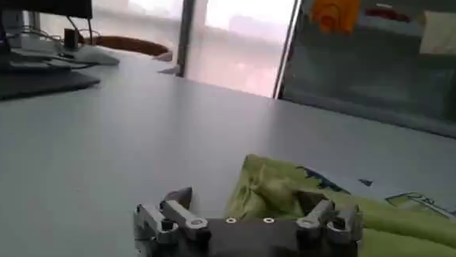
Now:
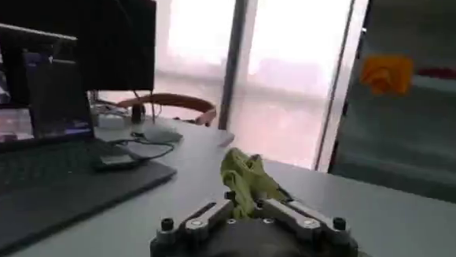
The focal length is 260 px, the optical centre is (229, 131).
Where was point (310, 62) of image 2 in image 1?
[268, 5]
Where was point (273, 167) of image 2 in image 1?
[209, 88]
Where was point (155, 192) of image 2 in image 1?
[71, 94]
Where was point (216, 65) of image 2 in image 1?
[172, 7]
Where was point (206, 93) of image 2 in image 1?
[162, 38]
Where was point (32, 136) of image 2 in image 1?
out of view
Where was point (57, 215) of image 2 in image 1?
out of view
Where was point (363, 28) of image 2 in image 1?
out of view
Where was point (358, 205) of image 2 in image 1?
[282, 114]
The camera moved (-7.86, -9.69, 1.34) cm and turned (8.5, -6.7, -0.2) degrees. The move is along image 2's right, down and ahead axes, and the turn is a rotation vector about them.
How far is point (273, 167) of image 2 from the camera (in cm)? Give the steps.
Match in image 1: (209, 88)
Lens distortion: small
With the camera's turn undone = (209, 88) rotated by (-8.5, 6.7, 0.2) degrees = (240, 127)
Disparity in y = 127 - 167 = -40 px
Pixels from centre = 127 - 131 = -4 px
Depth = (focal length * move down - pixels from centre * move ahead) / disparity = (260 * (-9.69) - (-4) * 1.34) / (-40) = (-2519.4 - (-5.36)) / (-40) = -2514.04 / (-40) = 62.9 cm
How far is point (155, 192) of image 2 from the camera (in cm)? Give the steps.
Match in image 1: (71, 94)
Lens distortion: small
With the camera's turn undone = (71, 94) rotated by (-8.5, 6.7, 0.2) degrees = (111, 133)
Disparity in y = 133 - 192 = -59 px
Pixels from centre = 133 - 131 = 2 px
Depth = (focal length * move down - pixels from centre * move ahead) / disparity = (260 * (-9.69) - 2 * 1.34) / (-59) = (-2519.4 - 2.68) / (-59) = -2522.08 / (-59) = 42.7 cm
